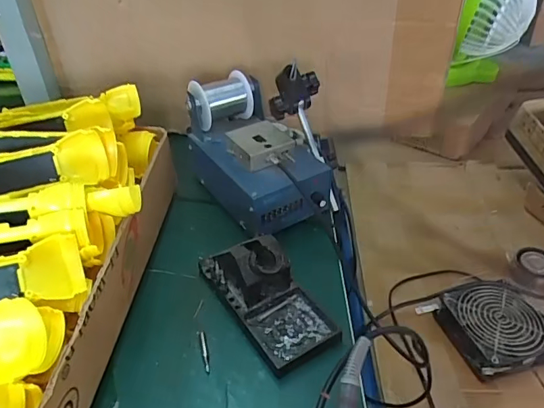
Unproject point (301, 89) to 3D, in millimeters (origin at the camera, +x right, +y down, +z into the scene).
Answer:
(38, -151, 607)

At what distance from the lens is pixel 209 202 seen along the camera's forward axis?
62.4 cm

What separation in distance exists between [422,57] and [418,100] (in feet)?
0.343

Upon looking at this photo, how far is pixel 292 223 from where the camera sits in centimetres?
56.7

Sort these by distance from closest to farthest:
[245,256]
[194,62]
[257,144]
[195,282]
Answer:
[245,256]
[195,282]
[257,144]
[194,62]

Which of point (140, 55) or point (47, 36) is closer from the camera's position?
point (47, 36)

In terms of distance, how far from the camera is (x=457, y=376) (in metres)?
0.615

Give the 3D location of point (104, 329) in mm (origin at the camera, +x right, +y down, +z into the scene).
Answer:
(-147, 111, 404)

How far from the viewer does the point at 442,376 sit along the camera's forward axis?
615 millimetres

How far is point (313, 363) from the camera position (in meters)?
0.423

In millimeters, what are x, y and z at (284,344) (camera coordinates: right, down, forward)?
(12, 134, 439)

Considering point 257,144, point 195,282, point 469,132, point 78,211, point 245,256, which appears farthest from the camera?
point 469,132

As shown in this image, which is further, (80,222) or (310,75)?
(310,75)

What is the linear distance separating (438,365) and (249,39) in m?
0.524

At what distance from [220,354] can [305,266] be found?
17.8 cm

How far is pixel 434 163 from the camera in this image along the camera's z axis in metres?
1.022

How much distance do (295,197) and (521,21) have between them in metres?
0.947

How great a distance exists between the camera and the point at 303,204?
0.556 metres

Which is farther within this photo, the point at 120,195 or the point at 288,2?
the point at 288,2

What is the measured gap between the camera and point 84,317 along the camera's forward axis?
36.2cm

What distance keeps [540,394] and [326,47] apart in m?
0.530

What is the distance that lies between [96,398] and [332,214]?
346mm

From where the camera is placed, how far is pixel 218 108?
61.6 centimetres
